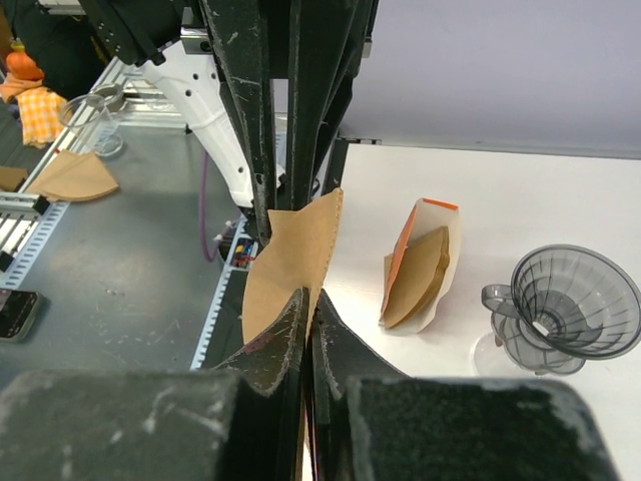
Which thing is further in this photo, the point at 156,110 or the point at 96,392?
the point at 156,110

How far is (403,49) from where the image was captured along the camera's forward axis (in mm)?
647

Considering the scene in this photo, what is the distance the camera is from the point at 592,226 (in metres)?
0.597

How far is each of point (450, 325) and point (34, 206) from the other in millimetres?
735

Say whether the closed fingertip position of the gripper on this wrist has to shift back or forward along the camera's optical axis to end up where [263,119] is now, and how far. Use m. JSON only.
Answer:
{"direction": "back", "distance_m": 0.024}

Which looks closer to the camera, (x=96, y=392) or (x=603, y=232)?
(x=96, y=392)

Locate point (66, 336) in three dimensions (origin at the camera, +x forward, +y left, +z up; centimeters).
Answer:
(58.7, 38.4, -14.0)

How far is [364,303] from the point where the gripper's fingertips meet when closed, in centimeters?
43.3

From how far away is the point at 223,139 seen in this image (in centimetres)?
45.6

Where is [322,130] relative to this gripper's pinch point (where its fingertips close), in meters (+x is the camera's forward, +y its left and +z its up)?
(0.012, -0.004, 0.067)

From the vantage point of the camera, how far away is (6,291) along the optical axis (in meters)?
0.615

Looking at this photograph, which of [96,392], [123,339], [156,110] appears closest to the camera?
[96,392]

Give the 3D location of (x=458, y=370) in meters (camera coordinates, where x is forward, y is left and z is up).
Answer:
(0.509, -0.180, -0.165)

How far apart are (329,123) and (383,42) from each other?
0.564 metres

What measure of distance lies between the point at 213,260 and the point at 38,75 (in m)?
1.953

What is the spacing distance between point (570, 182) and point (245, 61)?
0.687 metres

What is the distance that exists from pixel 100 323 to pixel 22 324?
11.5cm

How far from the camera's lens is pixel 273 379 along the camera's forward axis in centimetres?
6.9

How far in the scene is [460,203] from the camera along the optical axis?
645 mm

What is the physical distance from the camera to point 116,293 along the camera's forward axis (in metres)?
0.619

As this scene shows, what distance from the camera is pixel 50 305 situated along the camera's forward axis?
0.618 meters

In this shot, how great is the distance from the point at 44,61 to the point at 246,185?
112.3cm

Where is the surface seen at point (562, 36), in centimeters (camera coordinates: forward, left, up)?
(58.2, -36.3, 31.1)

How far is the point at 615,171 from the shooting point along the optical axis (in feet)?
2.121

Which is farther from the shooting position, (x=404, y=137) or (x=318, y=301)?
(x=404, y=137)

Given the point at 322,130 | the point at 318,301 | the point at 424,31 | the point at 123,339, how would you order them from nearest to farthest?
the point at 318,301, the point at 322,130, the point at 123,339, the point at 424,31

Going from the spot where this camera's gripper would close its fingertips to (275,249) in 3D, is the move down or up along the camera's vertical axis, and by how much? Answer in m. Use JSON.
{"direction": "up", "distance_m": 0.018}
